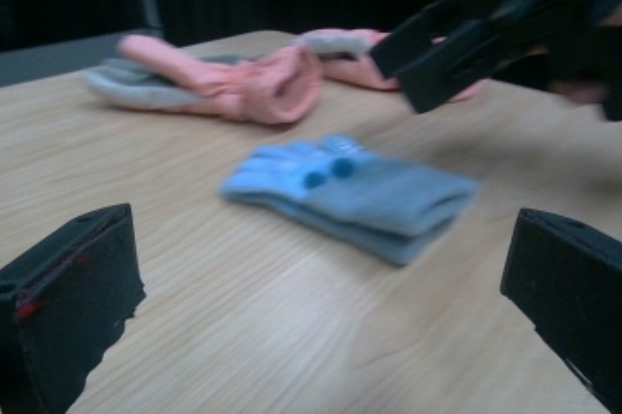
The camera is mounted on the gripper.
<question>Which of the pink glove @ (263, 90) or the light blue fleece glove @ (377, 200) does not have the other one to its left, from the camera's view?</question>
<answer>The pink glove.</answer>
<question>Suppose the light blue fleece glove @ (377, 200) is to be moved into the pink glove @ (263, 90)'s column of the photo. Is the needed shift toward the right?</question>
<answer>No.</answer>
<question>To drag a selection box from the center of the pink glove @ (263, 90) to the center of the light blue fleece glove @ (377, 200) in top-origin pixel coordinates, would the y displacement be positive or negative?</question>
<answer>Positive.</answer>
